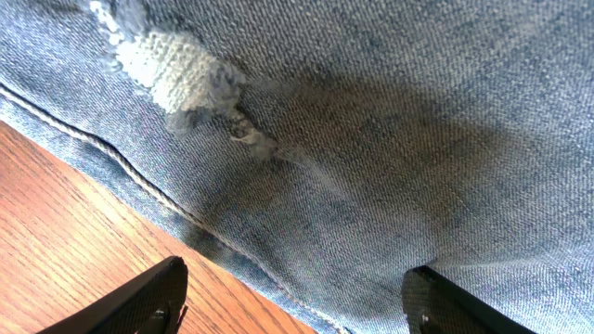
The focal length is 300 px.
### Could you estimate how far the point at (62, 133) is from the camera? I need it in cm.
Approximately 9 cm.

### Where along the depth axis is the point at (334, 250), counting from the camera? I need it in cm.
Approximately 9 cm.

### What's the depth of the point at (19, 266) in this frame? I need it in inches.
Approximately 5 in.

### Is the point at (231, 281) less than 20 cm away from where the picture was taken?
Yes.

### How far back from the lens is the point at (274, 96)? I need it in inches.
Approximately 3 in.

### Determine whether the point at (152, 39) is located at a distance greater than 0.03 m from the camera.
Yes.

